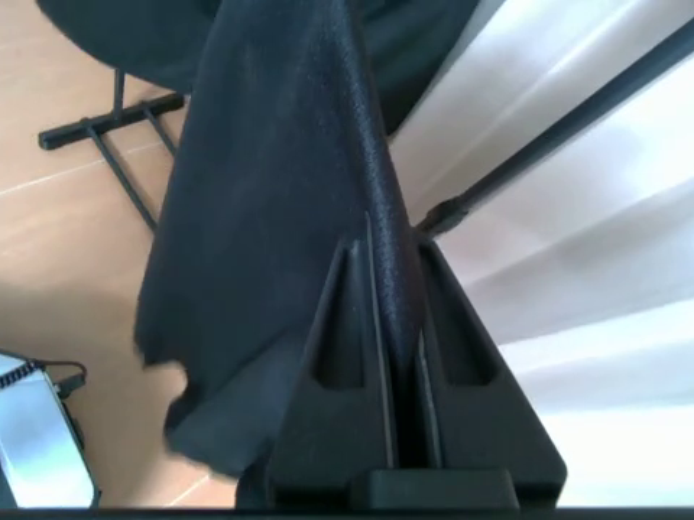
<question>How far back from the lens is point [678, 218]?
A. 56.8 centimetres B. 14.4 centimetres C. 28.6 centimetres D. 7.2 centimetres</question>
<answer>A</answer>
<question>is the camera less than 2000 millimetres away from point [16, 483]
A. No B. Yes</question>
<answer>B</answer>
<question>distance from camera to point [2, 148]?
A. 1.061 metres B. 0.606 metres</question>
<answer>A</answer>
